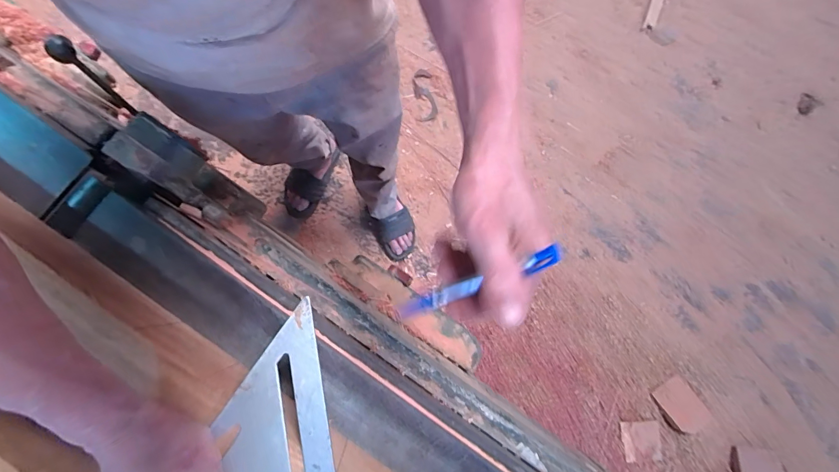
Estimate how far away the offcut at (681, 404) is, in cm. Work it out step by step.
Endpoints: (662, 383), (700, 430)
Physical size ~ 18.2 cm
Apparent size = sqrt((700 - 662)**2 + (430 - 383)**2) = 60 px
Focal length ~ 380 px
Distance = focal length * physical size / apparent size = 380 * 18.2 / 60 = 115.3 cm
